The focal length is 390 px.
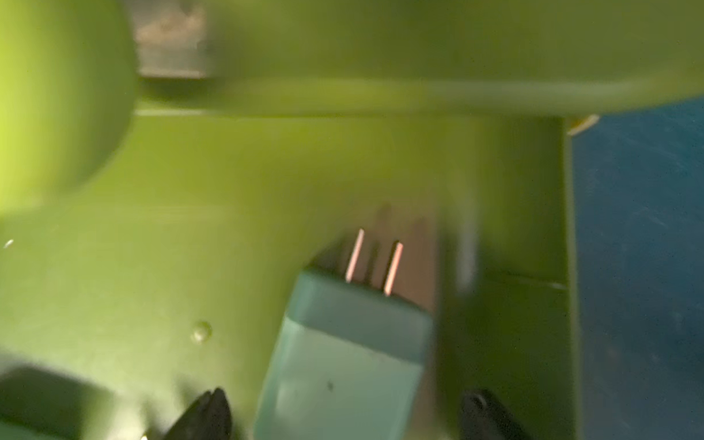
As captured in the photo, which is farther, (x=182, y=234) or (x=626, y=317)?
(x=626, y=317)

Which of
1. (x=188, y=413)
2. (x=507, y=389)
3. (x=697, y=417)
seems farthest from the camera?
(x=697, y=417)

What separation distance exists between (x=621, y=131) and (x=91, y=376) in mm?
217

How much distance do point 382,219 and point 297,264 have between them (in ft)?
0.110

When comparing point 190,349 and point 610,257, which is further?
point 610,257

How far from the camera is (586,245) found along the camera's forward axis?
0.158 meters

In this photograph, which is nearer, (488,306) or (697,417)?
(488,306)

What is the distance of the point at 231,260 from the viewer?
130mm

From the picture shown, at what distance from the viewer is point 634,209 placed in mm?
164

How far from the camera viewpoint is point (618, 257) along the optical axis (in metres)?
0.160

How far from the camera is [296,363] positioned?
102 millimetres

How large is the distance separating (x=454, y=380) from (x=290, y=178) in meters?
0.087

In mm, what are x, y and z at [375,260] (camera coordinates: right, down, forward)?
(8, 13, 138)

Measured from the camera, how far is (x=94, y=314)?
12.1 centimetres

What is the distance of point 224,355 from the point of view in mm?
126

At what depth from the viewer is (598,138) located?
16.6 cm

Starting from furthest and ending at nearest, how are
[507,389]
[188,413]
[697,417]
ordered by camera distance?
[697,417] > [507,389] > [188,413]

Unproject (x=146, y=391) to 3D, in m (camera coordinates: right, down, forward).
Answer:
(-0.066, 0.051, 0.121)

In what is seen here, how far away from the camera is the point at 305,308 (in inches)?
4.11

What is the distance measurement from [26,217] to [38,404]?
55 mm

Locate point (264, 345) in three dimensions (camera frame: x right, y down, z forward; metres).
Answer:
(-0.029, 0.039, 0.128)

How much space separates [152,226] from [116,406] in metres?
0.054

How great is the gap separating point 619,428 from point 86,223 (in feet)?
0.663
